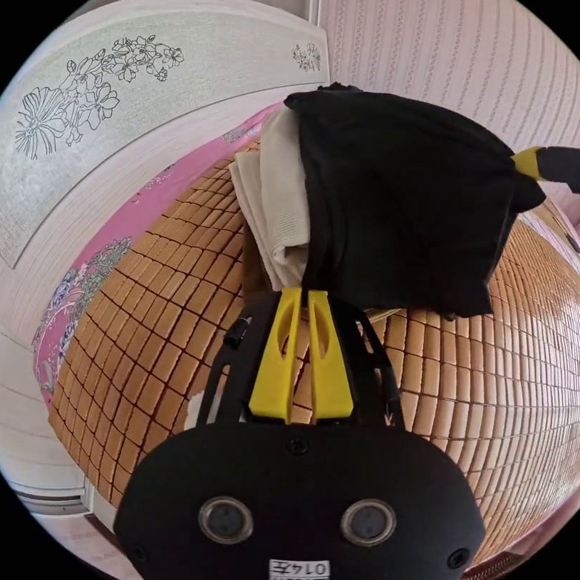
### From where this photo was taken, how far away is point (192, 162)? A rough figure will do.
about 433 mm

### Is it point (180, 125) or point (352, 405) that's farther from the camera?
point (180, 125)

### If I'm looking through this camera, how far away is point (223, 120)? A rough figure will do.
about 517 mm

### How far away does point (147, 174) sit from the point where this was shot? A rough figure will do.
about 394 mm

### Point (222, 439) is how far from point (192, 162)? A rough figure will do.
about 590 mm

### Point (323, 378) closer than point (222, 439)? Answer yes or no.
no

